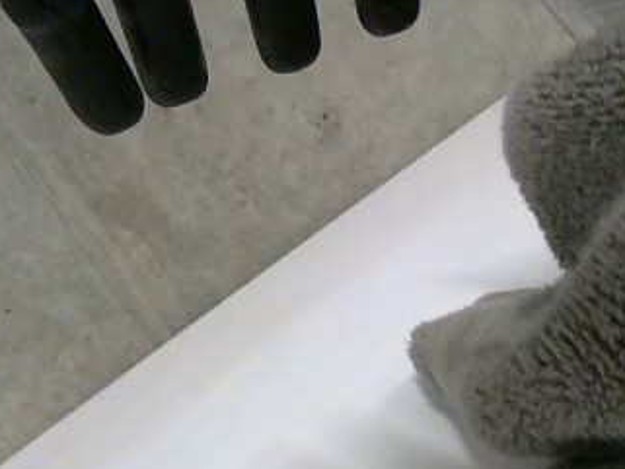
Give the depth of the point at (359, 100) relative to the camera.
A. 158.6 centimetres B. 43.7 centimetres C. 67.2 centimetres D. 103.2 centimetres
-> C
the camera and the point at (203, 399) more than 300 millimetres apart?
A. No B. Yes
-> B
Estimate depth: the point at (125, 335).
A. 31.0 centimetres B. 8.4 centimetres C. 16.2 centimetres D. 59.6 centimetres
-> D
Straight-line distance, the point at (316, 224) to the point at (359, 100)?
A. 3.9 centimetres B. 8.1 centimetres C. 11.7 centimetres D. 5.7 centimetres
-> C
